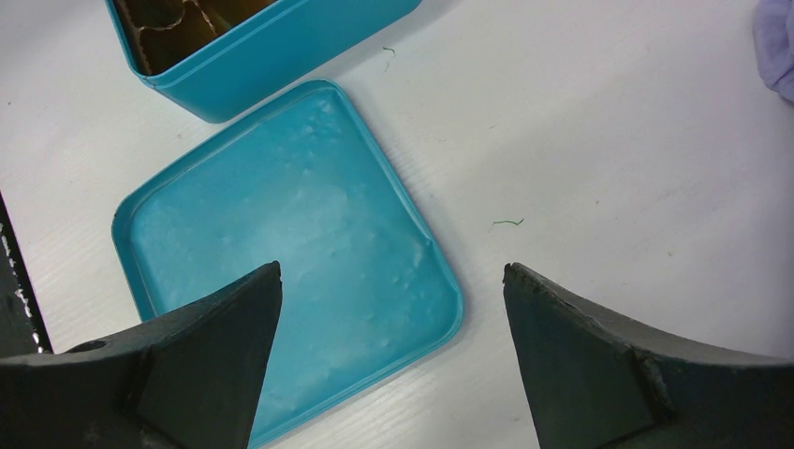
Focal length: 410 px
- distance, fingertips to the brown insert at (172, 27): 21.9 cm
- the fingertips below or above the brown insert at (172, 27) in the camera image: below
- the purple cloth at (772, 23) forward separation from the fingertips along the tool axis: 13.3 cm
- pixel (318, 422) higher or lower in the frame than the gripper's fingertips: lower
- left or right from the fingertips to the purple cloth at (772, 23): right
